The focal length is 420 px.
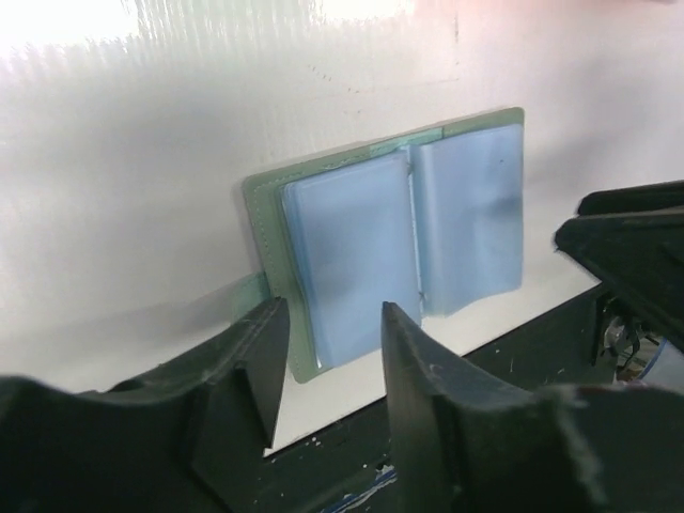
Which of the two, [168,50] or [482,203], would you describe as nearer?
[168,50]

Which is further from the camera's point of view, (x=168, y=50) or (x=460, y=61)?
(x=460, y=61)

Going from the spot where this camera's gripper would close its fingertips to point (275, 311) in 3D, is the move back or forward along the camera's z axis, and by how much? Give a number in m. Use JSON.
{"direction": "back", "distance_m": 0.025}

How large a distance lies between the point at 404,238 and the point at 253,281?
7.8cm

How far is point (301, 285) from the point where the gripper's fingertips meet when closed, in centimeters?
4.2

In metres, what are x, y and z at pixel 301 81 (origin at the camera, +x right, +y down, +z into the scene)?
(-0.017, -0.070, 0.167)

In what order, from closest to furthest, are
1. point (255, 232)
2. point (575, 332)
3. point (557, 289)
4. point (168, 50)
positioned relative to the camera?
point (168, 50)
point (255, 232)
point (557, 289)
point (575, 332)

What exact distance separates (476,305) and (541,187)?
0.276ft

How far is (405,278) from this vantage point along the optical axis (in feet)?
0.71

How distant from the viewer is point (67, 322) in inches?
5.98

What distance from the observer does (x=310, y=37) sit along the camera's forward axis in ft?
0.54

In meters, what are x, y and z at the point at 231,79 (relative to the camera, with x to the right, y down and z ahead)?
(-0.042, -0.066, 0.154)

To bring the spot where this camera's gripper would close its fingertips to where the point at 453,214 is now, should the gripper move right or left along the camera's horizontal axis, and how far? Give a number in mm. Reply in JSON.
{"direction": "right", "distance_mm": 62}

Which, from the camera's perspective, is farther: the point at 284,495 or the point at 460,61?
the point at 284,495

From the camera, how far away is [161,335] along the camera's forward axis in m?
0.17

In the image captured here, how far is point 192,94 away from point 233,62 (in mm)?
19

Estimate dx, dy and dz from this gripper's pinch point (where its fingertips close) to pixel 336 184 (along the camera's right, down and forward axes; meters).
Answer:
(0.001, -0.048, 0.034)

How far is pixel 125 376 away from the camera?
6.62 inches

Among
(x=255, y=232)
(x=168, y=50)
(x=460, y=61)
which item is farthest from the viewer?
(x=460, y=61)

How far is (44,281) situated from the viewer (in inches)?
5.69

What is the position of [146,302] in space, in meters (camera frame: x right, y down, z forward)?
(-0.078, 0.018, 0.163)

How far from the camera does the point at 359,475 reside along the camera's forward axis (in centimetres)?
25.7

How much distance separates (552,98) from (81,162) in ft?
0.79

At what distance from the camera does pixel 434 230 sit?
0.21 meters

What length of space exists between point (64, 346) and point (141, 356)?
1.07 inches

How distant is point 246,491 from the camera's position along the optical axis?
9.1 cm

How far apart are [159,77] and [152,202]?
4.4 centimetres
